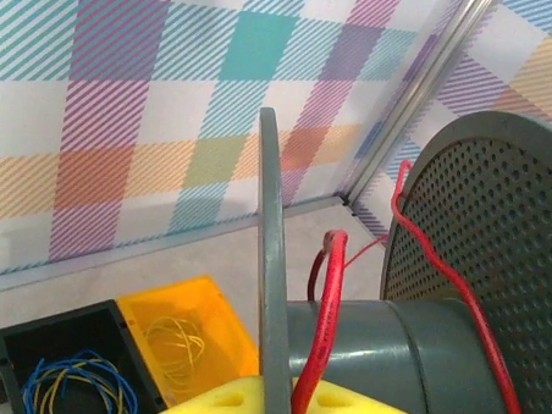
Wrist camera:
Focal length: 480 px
Comparing the point at (89, 282) with the point at (396, 121), the object at greater depth is the point at (396, 121).
Comparing the point at (465, 281) with the point at (22, 412), the object at greater depth is the point at (22, 412).
Comparing the point at (351, 345) with the point at (305, 160), the object at greater depth is the point at (305, 160).
Looking through the camera, the point at (314, 48) is about 0.640 meters away.
A string stretched from the point at (89, 282) to the point at (314, 48) would measure 0.421 meters.
Measured point to point, the point at (305, 160) and the point at (351, 345) are 0.713 meters apart.
